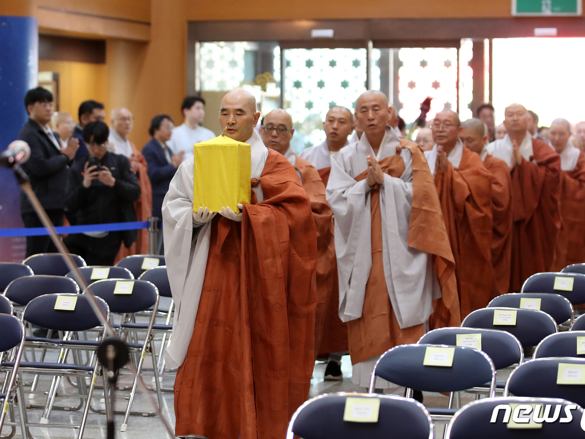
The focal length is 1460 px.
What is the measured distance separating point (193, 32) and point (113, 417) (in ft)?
54.3

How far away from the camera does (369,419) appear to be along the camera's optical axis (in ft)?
14.6

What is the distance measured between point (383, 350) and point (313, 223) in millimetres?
1694

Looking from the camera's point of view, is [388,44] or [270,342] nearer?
[270,342]

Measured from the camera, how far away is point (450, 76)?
65.6 ft

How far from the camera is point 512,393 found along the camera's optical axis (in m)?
5.27

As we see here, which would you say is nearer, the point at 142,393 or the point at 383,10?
the point at 142,393

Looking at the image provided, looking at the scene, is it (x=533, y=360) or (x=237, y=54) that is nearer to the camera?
(x=533, y=360)

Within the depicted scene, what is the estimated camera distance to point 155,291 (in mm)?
8360

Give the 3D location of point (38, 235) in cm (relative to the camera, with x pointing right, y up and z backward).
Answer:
(-204, -12, -1177)

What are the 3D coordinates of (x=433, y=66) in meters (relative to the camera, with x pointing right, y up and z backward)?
(1.93, 2.09, -19.91)

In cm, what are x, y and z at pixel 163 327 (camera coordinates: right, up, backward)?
(-80, -67, -914)

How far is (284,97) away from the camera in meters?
19.8

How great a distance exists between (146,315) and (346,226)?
2347 millimetres

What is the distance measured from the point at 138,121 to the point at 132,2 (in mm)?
1562

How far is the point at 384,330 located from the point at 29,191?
461 cm

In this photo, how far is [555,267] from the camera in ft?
43.8

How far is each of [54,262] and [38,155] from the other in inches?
58.9

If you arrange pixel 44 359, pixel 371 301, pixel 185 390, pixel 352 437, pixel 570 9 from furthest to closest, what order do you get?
1. pixel 570 9
2. pixel 44 359
3. pixel 371 301
4. pixel 185 390
5. pixel 352 437

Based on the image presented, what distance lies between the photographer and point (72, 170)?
37.5ft

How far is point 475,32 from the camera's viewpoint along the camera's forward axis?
19.5 meters

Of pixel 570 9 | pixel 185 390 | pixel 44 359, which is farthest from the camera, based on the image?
pixel 570 9

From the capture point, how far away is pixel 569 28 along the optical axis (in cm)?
1963
